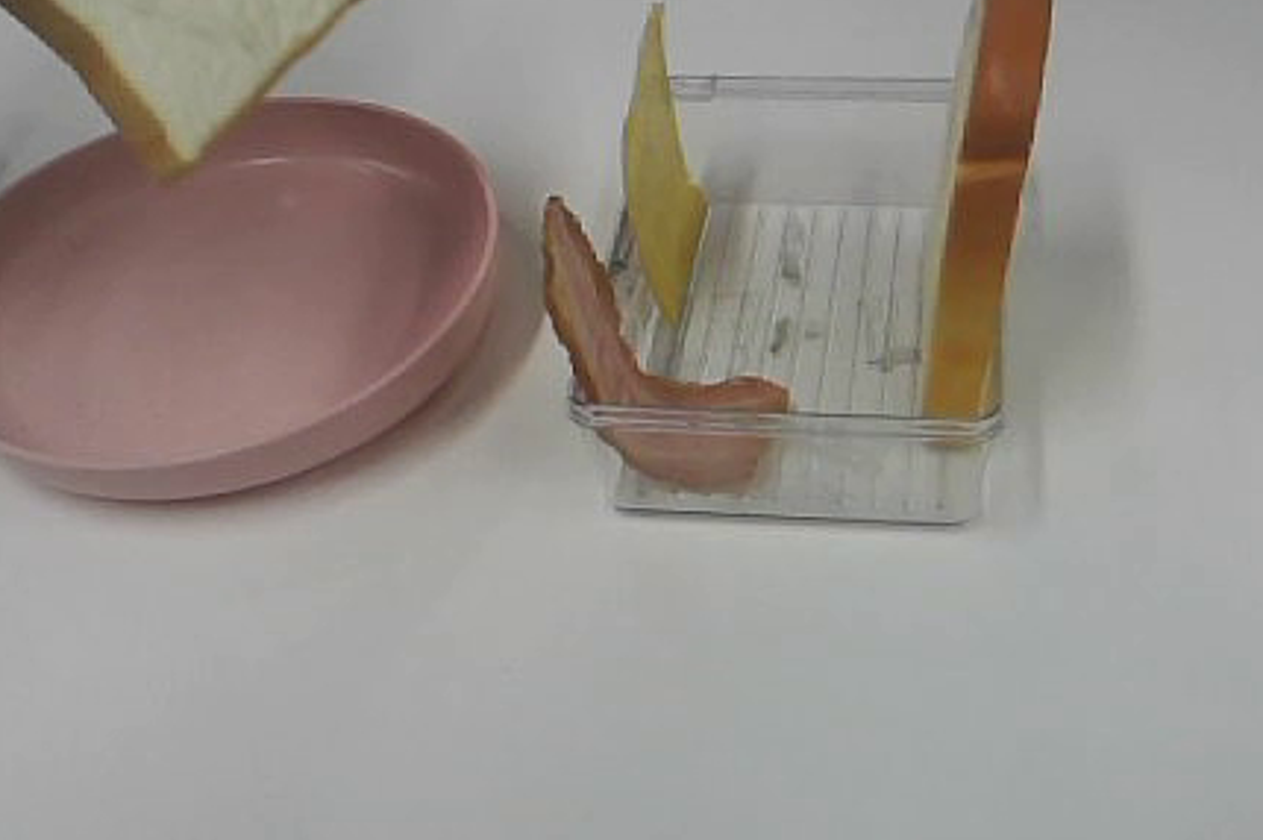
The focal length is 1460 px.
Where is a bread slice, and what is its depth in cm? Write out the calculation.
Position in the image: (1005, 36)
Edge pixels: (943, 190), (1021, 201)
Size in pixels = √((1021 − 943)² + (201 − 190)²) = 79 px
Real size ≈ 2.2 cm
Distance = focal length × real size ÷ size in pixels = 1460 × 2.2 ÷ 79 = 40.7 cm
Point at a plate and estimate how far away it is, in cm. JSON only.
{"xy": [139, 336], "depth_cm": 53.9}
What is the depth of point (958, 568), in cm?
45.9
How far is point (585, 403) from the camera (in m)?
0.450
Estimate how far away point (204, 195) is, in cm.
58.8
